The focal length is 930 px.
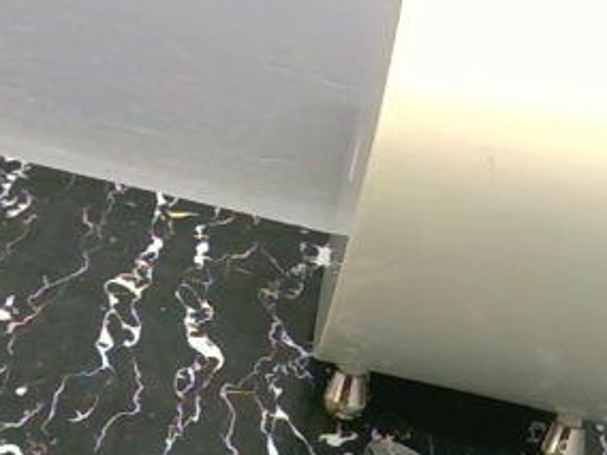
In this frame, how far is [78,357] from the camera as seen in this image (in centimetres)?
54.2

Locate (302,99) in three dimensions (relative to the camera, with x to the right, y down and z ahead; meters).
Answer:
(-0.005, -0.092, 0.708)

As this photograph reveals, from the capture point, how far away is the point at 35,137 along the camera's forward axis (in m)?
0.745

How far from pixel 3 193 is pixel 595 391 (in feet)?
1.421

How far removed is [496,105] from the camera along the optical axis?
43.0 centimetres

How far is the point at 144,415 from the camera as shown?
512mm

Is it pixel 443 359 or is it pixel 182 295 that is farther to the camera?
pixel 182 295

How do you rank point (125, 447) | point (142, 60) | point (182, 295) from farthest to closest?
point (142, 60), point (182, 295), point (125, 447)

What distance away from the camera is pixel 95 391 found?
519 mm

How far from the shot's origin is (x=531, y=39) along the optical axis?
0.438 m

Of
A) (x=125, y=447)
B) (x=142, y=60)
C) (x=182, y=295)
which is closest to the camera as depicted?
(x=125, y=447)

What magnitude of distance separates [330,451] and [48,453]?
0.159 metres

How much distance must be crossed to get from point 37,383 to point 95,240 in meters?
0.160

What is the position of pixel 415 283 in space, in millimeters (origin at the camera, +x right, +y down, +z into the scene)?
(51, 28, 458)

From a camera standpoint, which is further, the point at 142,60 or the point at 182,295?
the point at 142,60

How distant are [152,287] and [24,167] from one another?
18.0cm

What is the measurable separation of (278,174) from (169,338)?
0.669 ft

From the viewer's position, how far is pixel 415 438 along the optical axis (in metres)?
0.546

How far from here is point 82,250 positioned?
0.638 metres

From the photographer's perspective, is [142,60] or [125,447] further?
[142,60]

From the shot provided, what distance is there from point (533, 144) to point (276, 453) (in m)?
0.210

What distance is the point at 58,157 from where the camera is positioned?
0.741 meters

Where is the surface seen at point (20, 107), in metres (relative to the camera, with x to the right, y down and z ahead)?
(-0.229, -0.097, 0.737)
